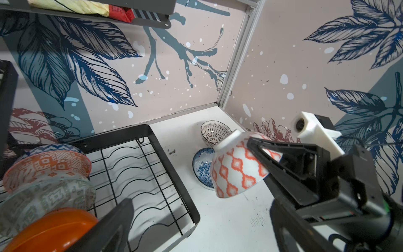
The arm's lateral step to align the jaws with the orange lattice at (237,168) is 4.6 centimeters right.
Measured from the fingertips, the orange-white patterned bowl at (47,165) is 30.4 centimeters away.
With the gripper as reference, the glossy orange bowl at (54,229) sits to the left.
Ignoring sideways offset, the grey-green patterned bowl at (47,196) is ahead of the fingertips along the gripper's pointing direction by 12.4 centimeters.
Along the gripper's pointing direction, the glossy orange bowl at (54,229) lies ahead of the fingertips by 5.0 centimeters.
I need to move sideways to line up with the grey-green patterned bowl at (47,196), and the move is 28.8 centimeters left.
